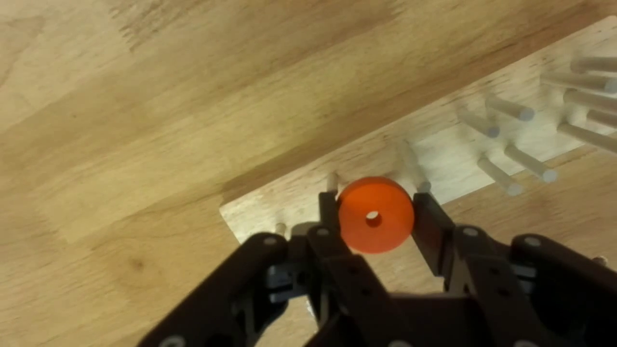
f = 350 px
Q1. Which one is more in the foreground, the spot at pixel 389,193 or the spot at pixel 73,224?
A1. the spot at pixel 389,193

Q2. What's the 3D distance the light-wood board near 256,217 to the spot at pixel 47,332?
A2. 19.3 cm

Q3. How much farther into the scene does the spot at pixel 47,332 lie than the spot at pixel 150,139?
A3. 5.9 cm

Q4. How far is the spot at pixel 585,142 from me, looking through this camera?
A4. 17.5 cm

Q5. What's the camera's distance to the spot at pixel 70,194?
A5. 22.0 cm

